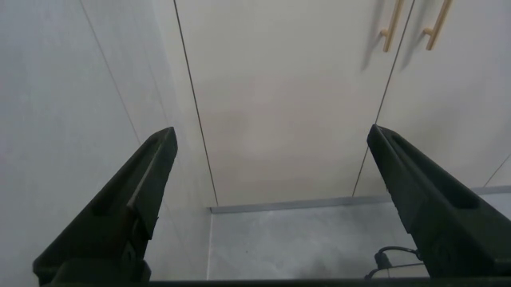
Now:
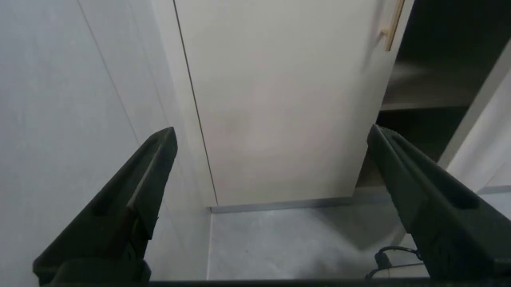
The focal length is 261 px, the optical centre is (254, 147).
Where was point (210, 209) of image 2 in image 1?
[210, 209]
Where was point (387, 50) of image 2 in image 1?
[385, 51]
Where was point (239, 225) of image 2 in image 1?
[239, 225]
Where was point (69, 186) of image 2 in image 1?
[69, 184]
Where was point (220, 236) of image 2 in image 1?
[220, 236]
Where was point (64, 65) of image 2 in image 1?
[64, 64]
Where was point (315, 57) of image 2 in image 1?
[315, 57]
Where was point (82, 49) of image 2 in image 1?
[82, 48]
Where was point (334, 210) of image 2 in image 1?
[334, 210]
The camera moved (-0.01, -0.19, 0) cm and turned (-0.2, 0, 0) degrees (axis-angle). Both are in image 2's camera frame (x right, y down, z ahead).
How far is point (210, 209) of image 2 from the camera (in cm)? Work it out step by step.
In image 1: (210, 209)
Lens distortion: small
Corrected for the turn = (210, 209) rotated by (0.2, 0, 0) degrees = (210, 208)
Disparity in y = 208 - 209 = -1 px, too small to triangulate
Depth by eye ≈ 80.7 cm
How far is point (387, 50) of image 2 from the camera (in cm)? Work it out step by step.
In image 1: (385, 51)
Lens distortion: small
Corrected for the turn = (385, 51) rotated by (0.2, 0, 0) degrees = (385, 50)
Disparity in x = 385 - 387 = -2 px, too small to triangulate
Depth by eye ≈ 47.0 cm
